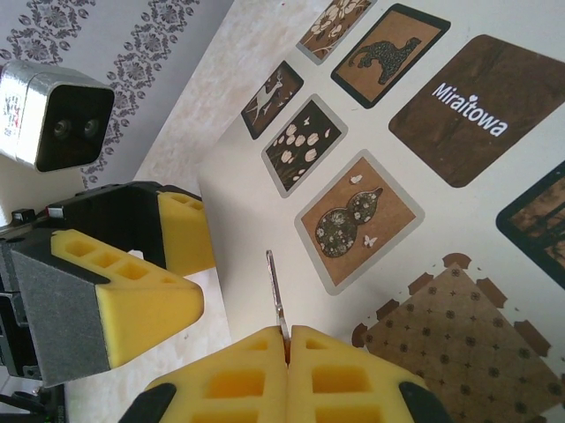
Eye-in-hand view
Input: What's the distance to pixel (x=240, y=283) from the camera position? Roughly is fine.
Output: In camera coordinates, pixel (x=240, y=283) has a depth of 15 cm.
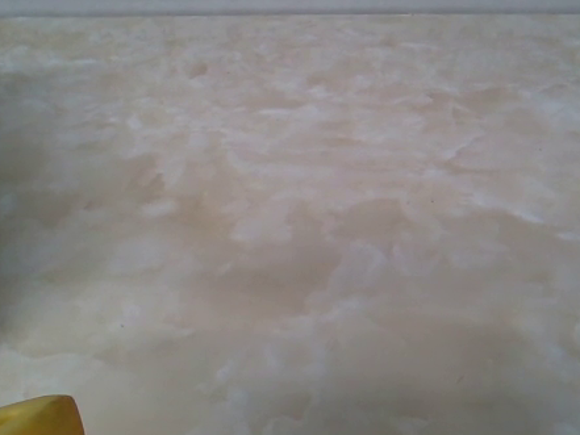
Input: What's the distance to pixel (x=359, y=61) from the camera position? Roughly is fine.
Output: In camera coordinates, pixel (x=359, y=61) has a depth of 35 cm.
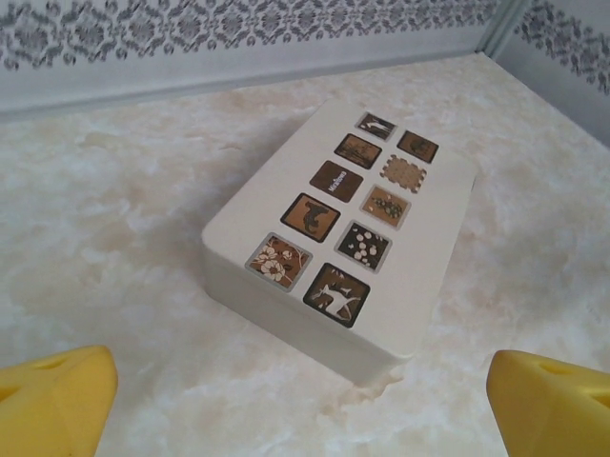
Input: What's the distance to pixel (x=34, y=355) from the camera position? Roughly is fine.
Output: In camera coordinates, pixel (x=34, y=355) has a depth of 29 cm.
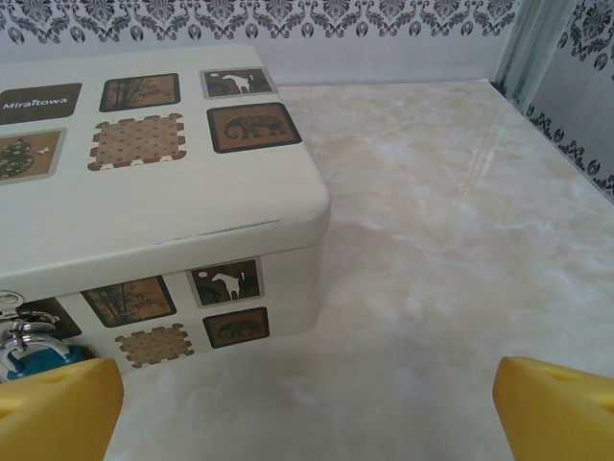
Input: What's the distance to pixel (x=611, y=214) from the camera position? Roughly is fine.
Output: In camera coordinates, pixel (x=611, y=214) has a depth of 27 cm.
